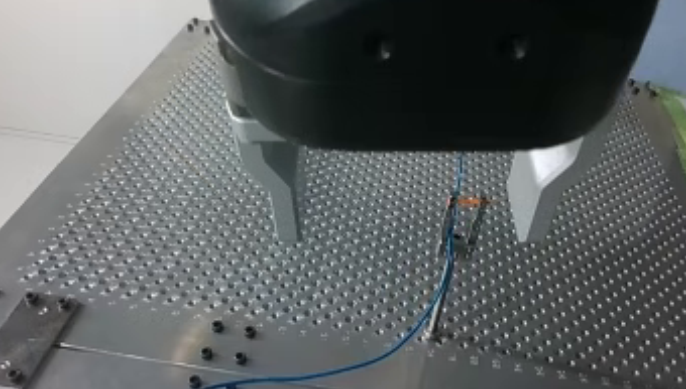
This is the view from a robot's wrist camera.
Q: Quick one: depth of point [43, 73]?
A: 1.783 meters
Q: depth of point [170, 47]
A: 1.014 meters
Q: What's the depth of point [567, 317] in this frame?
A: 0.609 meters
Q: between point [140, 109] and point [582, 317] which is further from camera
A: point [140, 109]
